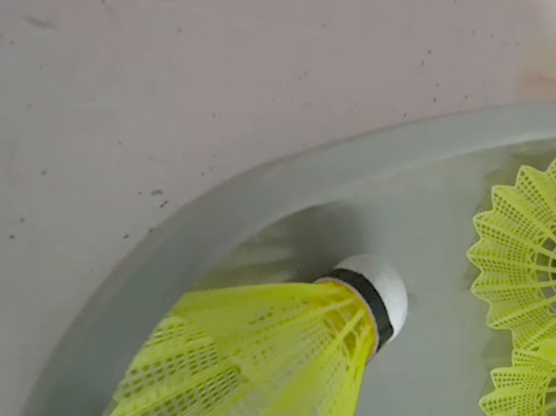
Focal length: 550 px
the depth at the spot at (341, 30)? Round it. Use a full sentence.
Looking through the camera, the spot at (341, 30) is about 0.17 m away.

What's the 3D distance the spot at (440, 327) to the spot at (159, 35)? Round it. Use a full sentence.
Measured in 3D, the distance from the spot at (440, 327) to the spot at (159, 35) is 0.13 m.

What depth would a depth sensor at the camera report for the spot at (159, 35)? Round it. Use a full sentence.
The distance between the camera and the spot at (159, 35) comes out to 0.14 m.

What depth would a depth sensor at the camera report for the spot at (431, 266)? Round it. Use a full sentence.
The spot at (431, 266) has a depth from the camera of 0.19 m.

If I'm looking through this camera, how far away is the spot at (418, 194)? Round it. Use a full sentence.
Looking through the camera, the spot at (418, 194) is about 0.18 m away.

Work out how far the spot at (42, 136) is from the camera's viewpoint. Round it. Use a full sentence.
The spot at (42, 136) appears at a camera distance of 0.13 m.

